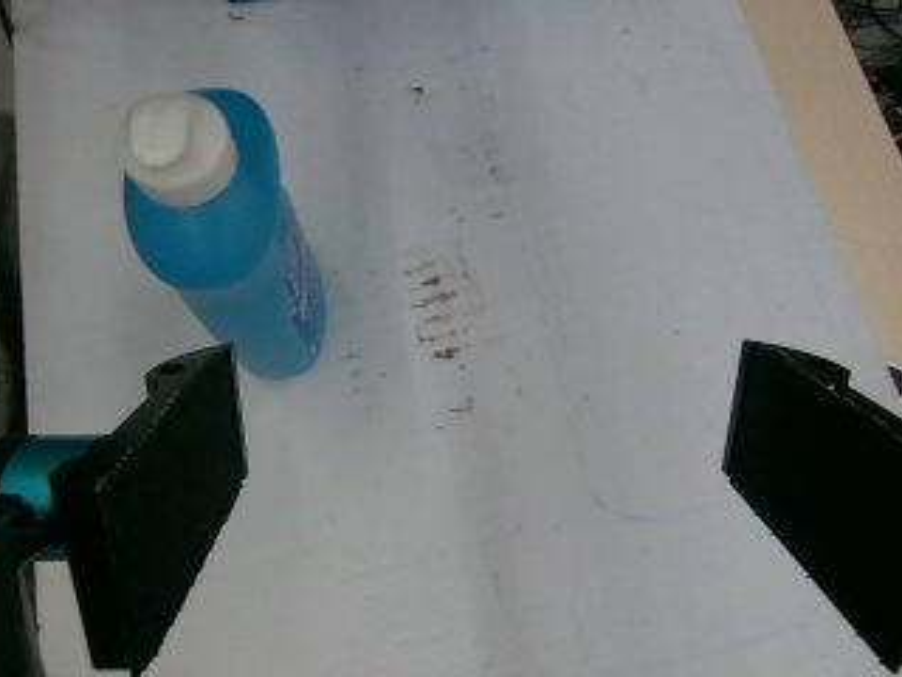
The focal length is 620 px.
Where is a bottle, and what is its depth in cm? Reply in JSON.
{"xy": [209, 215], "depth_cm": 19.4}
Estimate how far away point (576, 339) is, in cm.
37.0
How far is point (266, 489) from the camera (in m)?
0.339
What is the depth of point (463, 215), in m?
0.387
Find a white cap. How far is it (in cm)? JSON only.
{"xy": [176, 139], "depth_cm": 16.9}
